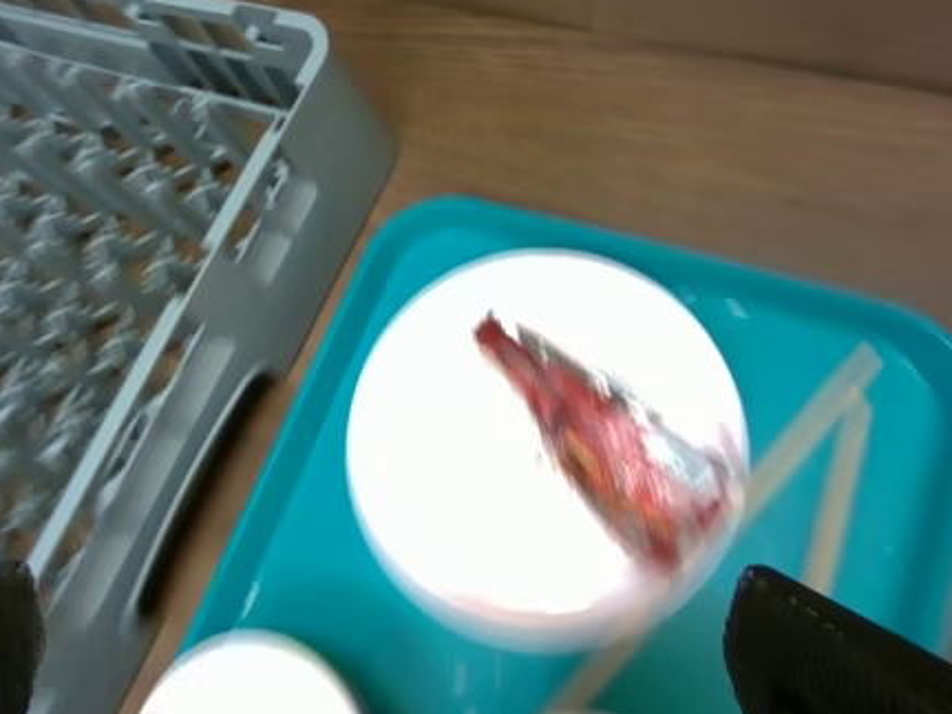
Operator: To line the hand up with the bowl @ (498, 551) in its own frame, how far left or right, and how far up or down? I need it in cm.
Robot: right 5.5 cm, then down 16.3 cm
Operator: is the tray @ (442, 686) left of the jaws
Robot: no
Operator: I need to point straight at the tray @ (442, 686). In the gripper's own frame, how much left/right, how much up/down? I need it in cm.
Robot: right 2.8 cm, then down 21.4 cm
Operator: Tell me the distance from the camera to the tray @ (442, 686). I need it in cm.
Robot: 33.2 cm
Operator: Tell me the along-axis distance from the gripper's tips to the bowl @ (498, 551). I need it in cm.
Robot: 19.8 cm
